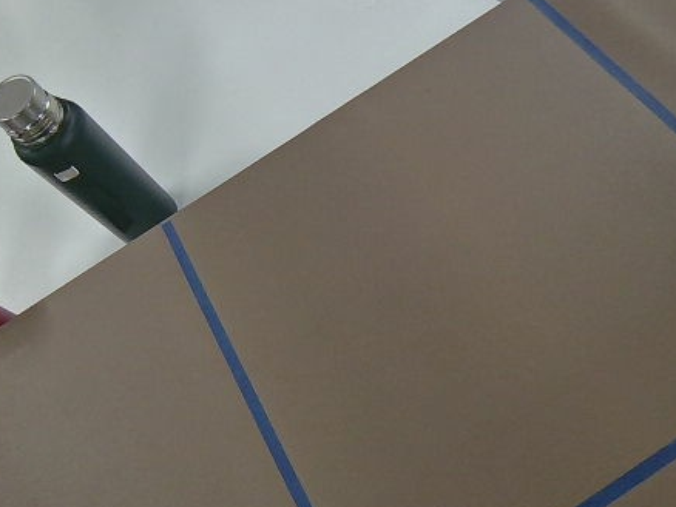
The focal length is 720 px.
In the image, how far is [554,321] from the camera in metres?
0.525

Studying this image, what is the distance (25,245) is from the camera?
2.793 feet

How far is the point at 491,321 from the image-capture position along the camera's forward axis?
1.771 feet

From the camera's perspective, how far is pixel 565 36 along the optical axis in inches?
24.86

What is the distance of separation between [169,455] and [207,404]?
0.048 meters

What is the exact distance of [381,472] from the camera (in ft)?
1.694

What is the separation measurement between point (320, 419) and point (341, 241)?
0.496ft

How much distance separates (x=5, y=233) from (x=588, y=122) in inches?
26.35

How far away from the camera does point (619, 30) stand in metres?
0.617

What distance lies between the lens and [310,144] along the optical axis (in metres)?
0.663

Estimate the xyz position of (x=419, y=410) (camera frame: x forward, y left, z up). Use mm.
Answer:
(527, -60, -116)

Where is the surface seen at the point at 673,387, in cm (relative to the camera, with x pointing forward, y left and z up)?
(48.1, -23.0, -9.2)

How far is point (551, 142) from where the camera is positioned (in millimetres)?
589

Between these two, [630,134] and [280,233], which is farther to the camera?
[280,233]

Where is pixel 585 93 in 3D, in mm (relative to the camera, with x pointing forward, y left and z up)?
(600, -210, 136)

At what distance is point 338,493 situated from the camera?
519 millimetres

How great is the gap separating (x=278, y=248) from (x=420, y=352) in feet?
0.525

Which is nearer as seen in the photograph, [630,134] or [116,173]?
[630,134]

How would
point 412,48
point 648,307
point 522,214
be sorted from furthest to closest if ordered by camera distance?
point 412,48 → point 522,214 → point 648,307

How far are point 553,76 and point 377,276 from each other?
0.235m

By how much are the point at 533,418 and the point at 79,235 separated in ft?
1.847

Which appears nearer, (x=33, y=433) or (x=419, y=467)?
(x=419, y=467)

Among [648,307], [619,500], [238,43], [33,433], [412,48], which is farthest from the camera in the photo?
[238,43]
